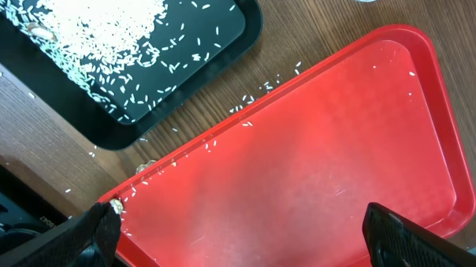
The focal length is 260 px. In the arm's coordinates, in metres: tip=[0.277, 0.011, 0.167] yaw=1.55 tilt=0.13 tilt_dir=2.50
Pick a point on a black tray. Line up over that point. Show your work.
Black tray: at (13, 49)
Going straight down, the gripper lands at: (227, 99)
Offset right in the picture ≈ -0.182 m
Offset up in the picture ≈ 0.051 m
Picture right, in the arm's axes = (cos(yaw), sin(yaw)) = (cos(1.55), sin(1.55)) = (0.021, 1.000)
Picture up, in the arm's axes = (-sin(yaw), cos(yaw)) = (-1.000, 0.021)
Move = offset right · picture right + offset up · picture up = -0.182 · (0.021, 1.000) + 0.051 · (-1.000, 0.021) = (-0.055, -0.181) m
New position = tip + move = (0.277, 0.011) + (-0.055, -0.181) = (0.222, -0.170) m
Length of the move = √((-0.055)² + (-0.181)²) = 0.189 m
Already lined up (within 0.02 m)? 0.189 ≥ 0.02, so no
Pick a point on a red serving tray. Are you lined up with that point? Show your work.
Red serving tray: at (252, 201)
Going straight down, the gripper lands at: (227, 99)
Offset right in the picture ≈ 0.029 m
Offset up in the picture ≈ -0.126 m
Picture right, in the arm's axes = (cos(yaw), sin(yaw)) = (cos(1.55), sin(1.55)) = (0.021, 1.000)
Picture up, in the arm's axes = (-sin(yaw), cos(yaw)) = (-1.000, 0.021)
Move = offset right · picture right + offset up · picture up = 0.029 · (0.021, 1.000) + (-0.126) · (-1.000, 0.021) = (0.127, 0.026) m
New position = tip + move = (0.277, 0.011) + (0.127, 0.026) = (0.404, 0.037) m
Length of the move = √(0.127² + 0.026²) = 0.130 m
Lined up (within 0.02 m)? 0.130 ≥ 0.02, so no
